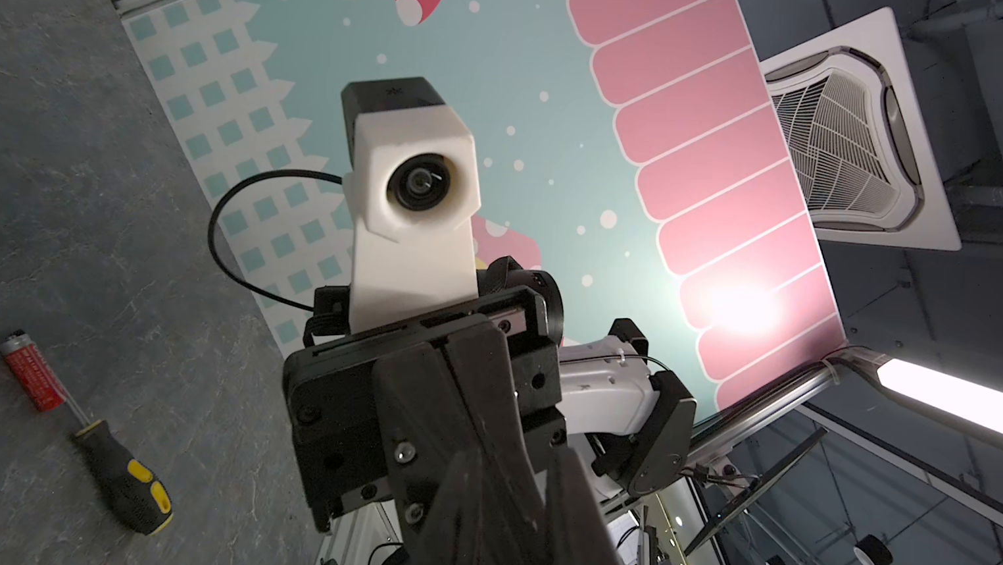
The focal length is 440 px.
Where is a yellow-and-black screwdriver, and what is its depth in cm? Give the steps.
Position in the image: (135, 494)
Edge pixels: (3, 342), (163, 527)
Apparent size = √((163 - 3)² + (527 - 342)²) = 245 px
True size ≈ 15.2 cm
Distance from the camera = focal length · true size / apparent size = 440 · 15.2 / 245 = 27.3 cm
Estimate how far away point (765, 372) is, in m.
0.844
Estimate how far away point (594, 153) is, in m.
0.775
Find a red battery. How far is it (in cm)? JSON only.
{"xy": [22, 354], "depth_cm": 27.8}
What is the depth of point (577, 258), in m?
0.776
